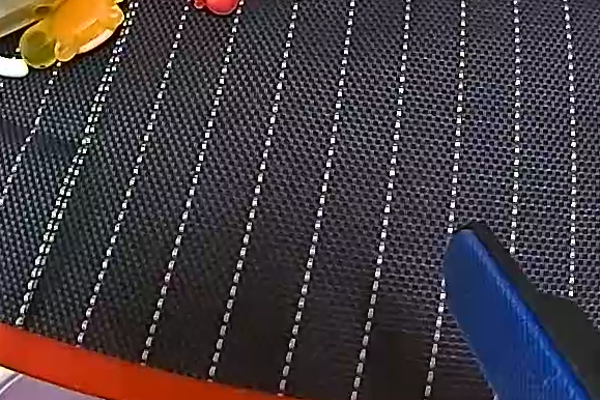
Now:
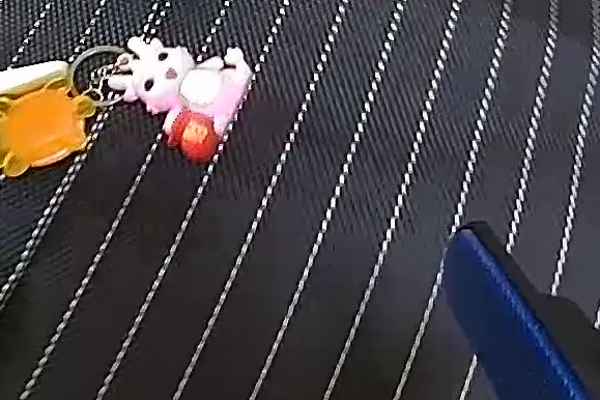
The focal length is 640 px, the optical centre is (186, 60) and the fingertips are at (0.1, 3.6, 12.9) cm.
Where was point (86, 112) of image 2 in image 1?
out of view
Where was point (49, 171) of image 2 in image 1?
[95, 55]
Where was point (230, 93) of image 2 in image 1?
out of view
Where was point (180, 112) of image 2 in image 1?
out of view
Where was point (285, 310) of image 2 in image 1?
[331, 120]
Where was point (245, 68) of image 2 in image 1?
out of view
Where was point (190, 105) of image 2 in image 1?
out of view
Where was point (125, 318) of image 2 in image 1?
[189, 160]
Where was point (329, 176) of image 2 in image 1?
[341, 4]
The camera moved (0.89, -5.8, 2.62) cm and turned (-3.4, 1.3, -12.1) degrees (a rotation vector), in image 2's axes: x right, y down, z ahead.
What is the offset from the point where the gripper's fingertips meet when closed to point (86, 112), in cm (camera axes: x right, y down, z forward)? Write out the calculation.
In image 1: out of view, so can't triangulate
Depth by eye ≈ 20.3 cm
Right of the camera = (x - centre x) · depth / focal length = (86 - 186) · 20.3 / 640 = -3.2 cm
Down from the camera = (y - centre y) · depth / focal length = (112 - 60) · 20.3 / 640 = 1.6 cm
From the fingertips = (right, down, depth) - fingertips = (-3.2, 1.6, 20.3) - (0.1, 3.6, 12.9) = (-3.3, -2.0, 7.4) cm
Between the fingers? no
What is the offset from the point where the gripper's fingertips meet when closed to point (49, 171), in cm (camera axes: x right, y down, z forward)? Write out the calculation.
In image 1: (95, 55)
Lens distortion: small
Without the rotation = (95, 55) rotated by (3.4, -1.3, 12.1) degrees = (87, -3)
Disparity in y = -3 - 171 = -174 px
Pixels from centre = -3 - 60 = -63 px
Depth = (focal length · move down - pixels from centre · move ahead) / disparity = (640 · (-5.8) - (-63) · 2.62) / (-174) = (-3712 - (-165.06)) / (-174) = -3546.94 / (-174) = 20.4 cm
Right of the camera ≈ -4.5 cm
Down from the camera ≈ 3.6 cm
From the fingertips = (right, down, depth) - fingertips = (-4.5, 3.6, 20.4) - (0.1, 3.6, 12.9) = (-4.6, 0.0, 7.5) cm
Between the fingers? no
